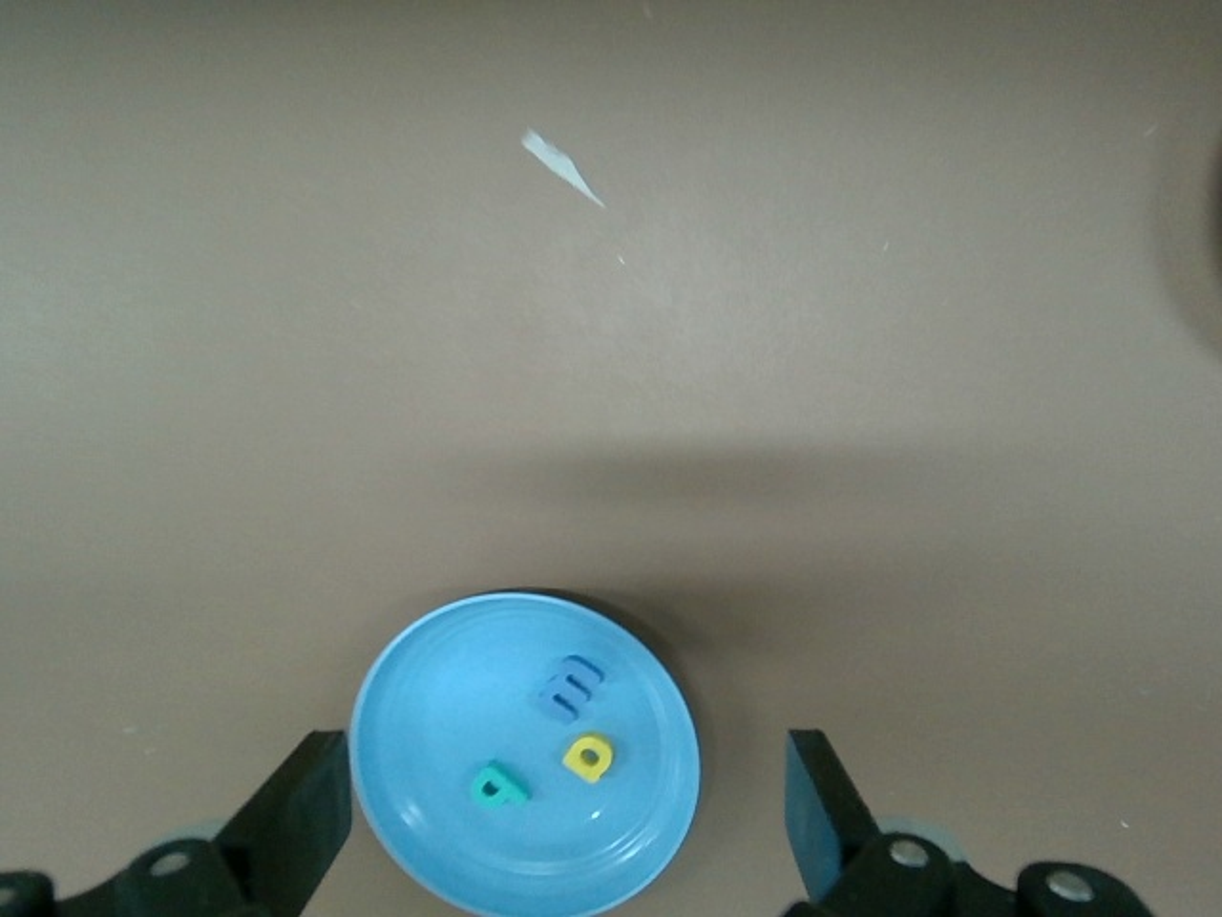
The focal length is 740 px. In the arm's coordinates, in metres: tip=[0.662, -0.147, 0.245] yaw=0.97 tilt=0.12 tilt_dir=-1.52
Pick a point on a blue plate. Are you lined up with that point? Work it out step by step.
Blue plate: pixel (527, 753)
Going straight down, the gripper lands at: (641, 506)
Gap right in the picture ≈ -0.068 m
Gap up in the picture ≈ -0.146 m
Picture right, in the arm's axes = (cos(yaw), sin(yaw)) = (cos(0.97), sin(0.97)) = (0.565, 0.825)
Picture up, in the arm's axes = (-sin(yaw), cos(yaw)) = (-0.825, 0.565)
Move = gap right × picture right + gap up × picture up = -0.068 × (0.565, 0.825) + (-0.146) × (-0.825, 0.565) = (0.082, -0.139) m
New position = tip + move = (0.662, -0.147) + (0.082, -0.139) = (0.744, -0.286) m
Length of the move = √(0.082² + (-0.139)²) = 0.161 m
Lined up (within 0.02 m)? 0.161 ≥ 0.02, so no
